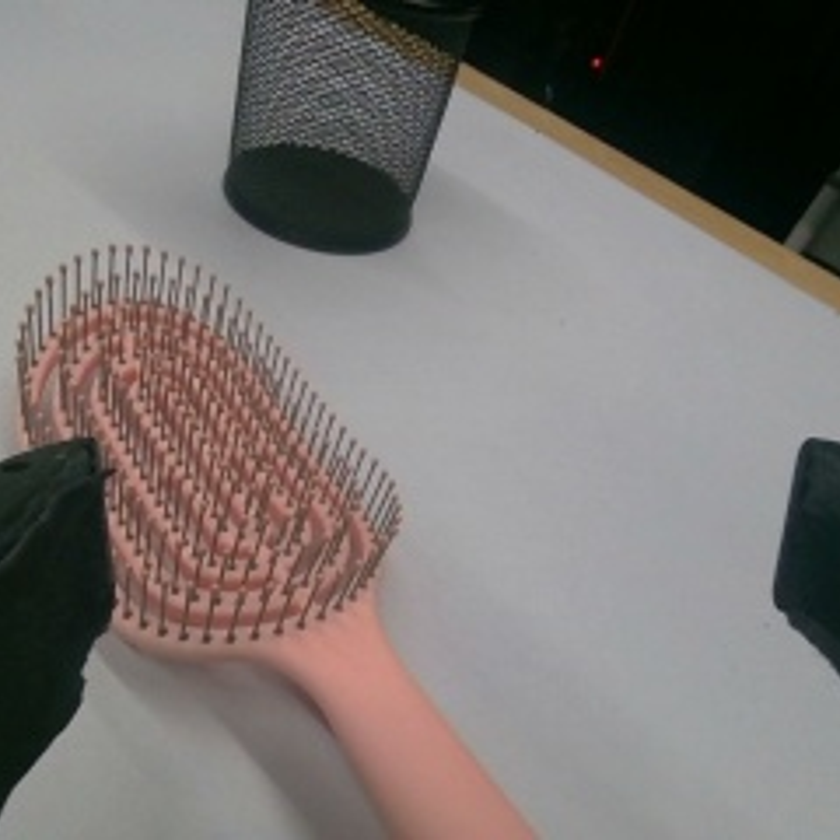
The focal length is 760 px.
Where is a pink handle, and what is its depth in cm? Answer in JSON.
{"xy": [435, 796], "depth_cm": 14.5}
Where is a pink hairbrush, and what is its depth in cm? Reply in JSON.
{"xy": [250, 498], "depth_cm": 18.6}
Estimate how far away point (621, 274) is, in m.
0.357
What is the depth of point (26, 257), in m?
0.261
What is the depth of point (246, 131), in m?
0.298
